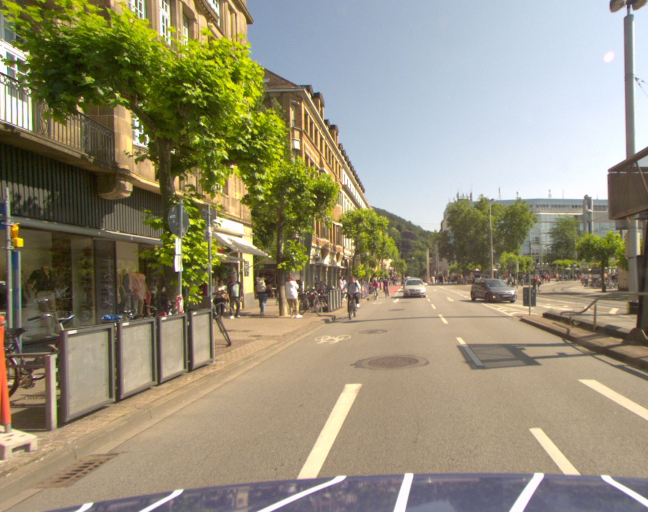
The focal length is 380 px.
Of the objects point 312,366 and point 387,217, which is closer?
point 312,366

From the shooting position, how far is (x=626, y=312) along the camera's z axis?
22.7 feet

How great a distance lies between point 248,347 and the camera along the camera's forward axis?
9869mm

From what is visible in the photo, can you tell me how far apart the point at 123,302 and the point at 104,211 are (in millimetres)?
2782

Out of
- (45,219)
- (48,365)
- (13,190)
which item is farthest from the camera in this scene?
(45,219)

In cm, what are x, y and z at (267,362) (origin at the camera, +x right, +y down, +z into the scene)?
(-108, 228, 849)

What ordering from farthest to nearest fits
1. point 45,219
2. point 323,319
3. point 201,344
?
point 323,319, point 45,219, point 201,344

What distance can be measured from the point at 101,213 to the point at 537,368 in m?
11.4

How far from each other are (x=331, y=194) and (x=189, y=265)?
24.6 ft

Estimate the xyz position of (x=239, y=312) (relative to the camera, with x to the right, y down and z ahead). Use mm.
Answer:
(-3566, 2662, 18820)

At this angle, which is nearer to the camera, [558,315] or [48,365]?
[48,365]

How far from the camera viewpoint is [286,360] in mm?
8541

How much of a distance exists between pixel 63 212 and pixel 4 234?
4.28m

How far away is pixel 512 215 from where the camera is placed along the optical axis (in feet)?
227

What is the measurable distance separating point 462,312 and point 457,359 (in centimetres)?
1266

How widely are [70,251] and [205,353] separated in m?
6.62

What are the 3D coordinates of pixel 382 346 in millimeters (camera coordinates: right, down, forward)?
(1518, 2234, 9261)

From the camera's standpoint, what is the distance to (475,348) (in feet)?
30.8

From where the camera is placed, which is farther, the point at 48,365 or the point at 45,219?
the point at 45,219

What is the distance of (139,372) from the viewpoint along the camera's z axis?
18.6 feet

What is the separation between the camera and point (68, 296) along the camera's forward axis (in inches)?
468

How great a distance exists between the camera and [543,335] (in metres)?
10.5

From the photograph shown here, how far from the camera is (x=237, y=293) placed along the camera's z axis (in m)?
15.4
